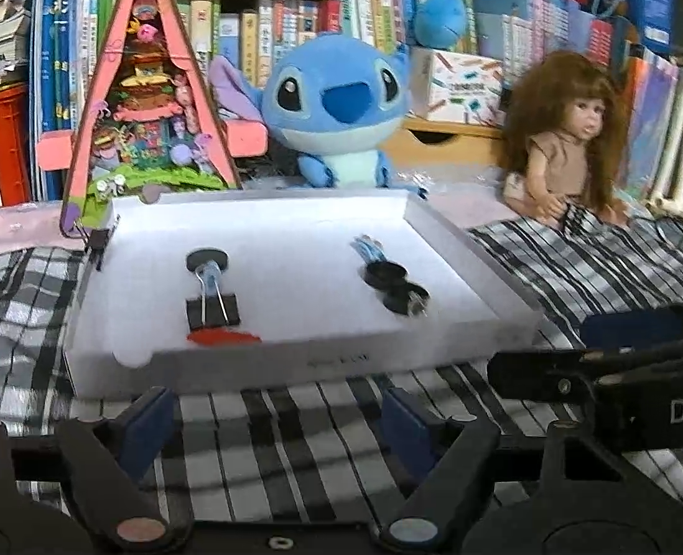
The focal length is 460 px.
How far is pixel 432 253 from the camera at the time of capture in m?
0.42

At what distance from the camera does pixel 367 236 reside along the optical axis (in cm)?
39.5

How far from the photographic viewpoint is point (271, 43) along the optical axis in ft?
1.61

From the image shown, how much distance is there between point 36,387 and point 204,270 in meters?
0.14

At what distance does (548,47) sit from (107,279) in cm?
66.5

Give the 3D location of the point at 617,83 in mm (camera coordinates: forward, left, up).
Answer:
(648, -487, 329)

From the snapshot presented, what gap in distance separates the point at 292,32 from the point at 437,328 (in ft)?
1.32

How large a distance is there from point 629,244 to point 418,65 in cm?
35.2

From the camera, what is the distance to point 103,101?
33.1cm

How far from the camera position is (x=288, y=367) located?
243mm

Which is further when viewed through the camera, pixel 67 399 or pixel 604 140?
pixel 604 140

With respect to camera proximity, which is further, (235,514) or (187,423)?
(187,423)

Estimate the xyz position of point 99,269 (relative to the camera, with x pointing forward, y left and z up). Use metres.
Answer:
(0.302, 0.173, 0.007)

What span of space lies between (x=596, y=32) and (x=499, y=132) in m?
0.29

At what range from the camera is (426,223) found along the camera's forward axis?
0.44m

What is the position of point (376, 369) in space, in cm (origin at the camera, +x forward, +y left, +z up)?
(26.4, -2.1, -5.3)

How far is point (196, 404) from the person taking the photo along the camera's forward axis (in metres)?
0.23

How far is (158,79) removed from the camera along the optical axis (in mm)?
355

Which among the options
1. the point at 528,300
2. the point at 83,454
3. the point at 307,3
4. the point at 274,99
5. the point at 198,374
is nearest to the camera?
the point at 83,454

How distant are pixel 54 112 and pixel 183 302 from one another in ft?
0.96

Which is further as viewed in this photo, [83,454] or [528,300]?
[528,300]

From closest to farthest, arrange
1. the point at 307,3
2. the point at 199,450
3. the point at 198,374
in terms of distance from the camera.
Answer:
the point at 199,450, the point at 198,374, the point at 307,3

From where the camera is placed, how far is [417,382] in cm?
26.6
